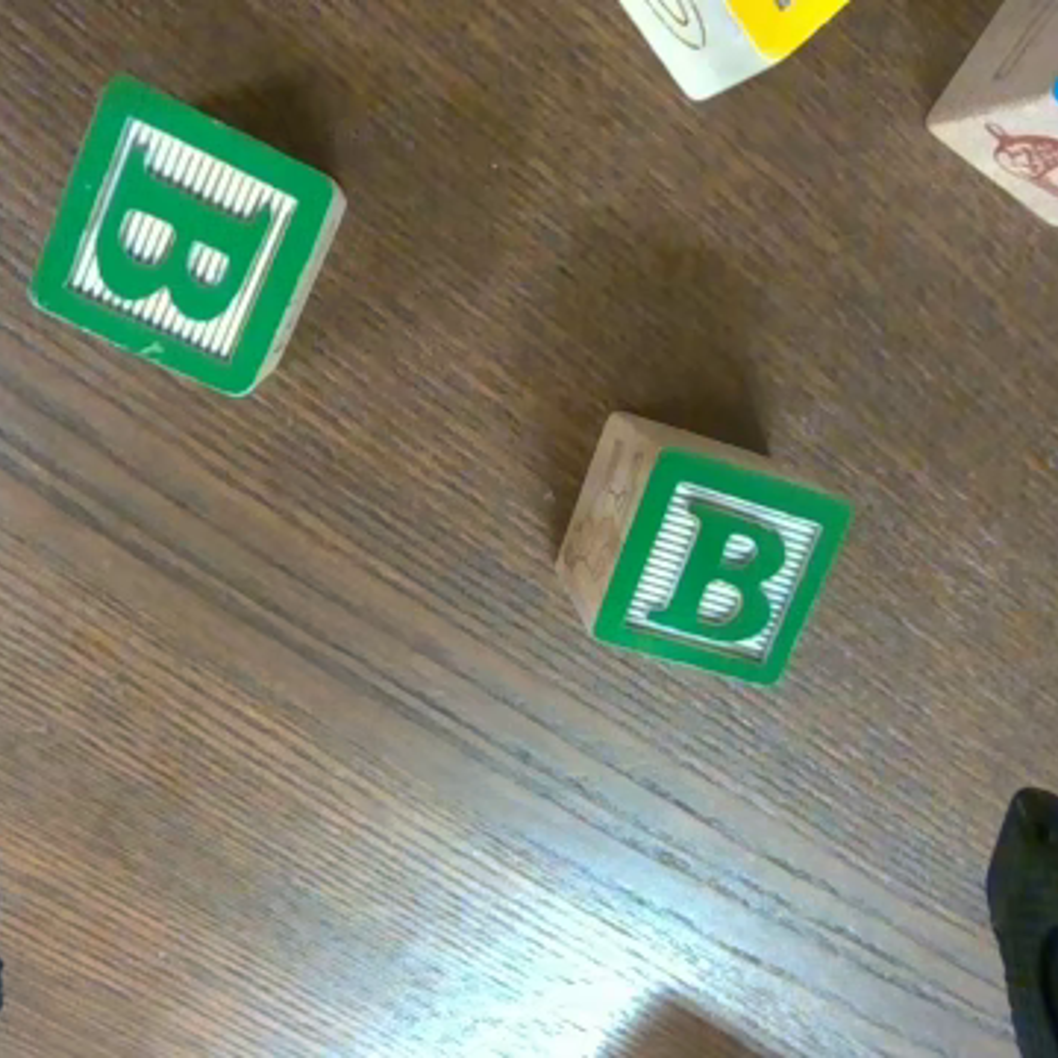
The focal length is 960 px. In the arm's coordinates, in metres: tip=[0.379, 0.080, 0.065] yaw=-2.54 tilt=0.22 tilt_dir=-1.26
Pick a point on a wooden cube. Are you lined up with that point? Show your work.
Wooden cube: pixel (718, 54)
Where the gripper would land: (430, 620)
Error right in the picture ≈ 0.038 m
Error up in the picture ≈ 0.088 m
Picture right, in the arm's axes = (cos(yaw), sin(yaw)) = (cos(-2.54), sin(-2.54)) = (-0.824, -0.566)
Picture up, in the arm's axes = (-sin(yaw), cos(yaw)) = (0.566, -0.824)
Move = error right × picture right + error up × picture up = 0.038 × (-0.824, -0.566) + 0.088 × (0.566, -0.824) = (0.018, -0.094) m
Goal = tip + move = (0.379, 0.080) + (0.018, -0.094) = (0.397, -0.014) m
Length of the move = √(0.018² + (-0.094)²) = 0.096 m
Lined up (within 0.02 m)? 0.096 ≥ 0.02, so no
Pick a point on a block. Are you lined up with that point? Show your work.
Block: pixel (198, 218)
Where the gripper would land: (430, 620)
Error right in the picture ≈ -0.030 m
Error up in the picture ≈ 0.064 m
Picture right, in the arm's axes = (cos(yaw), sin(yaw)) = (cos(-2.54), sin(-2.54)) = (-0.824, -0.566)
Picture up, in the arm's axes = (-sin(yaw), cos(yaw)) = (0.566, -0.824)
Move = error right × picture right + error up × picture up = -0.030 × (-0.824, -0.566) + 0.064 × (0.566, -0.824) = (0.061, -0.036) m
Goal = tip + move = (0.379, 0.080) + (0.061, -0.036) = (0.440, 0.044) m
Length of the move = √(0.061² + (-0.036)²) = 0.071 m
Lined up (within 0.02 m)? 0.071 ≥ 0.02, so no
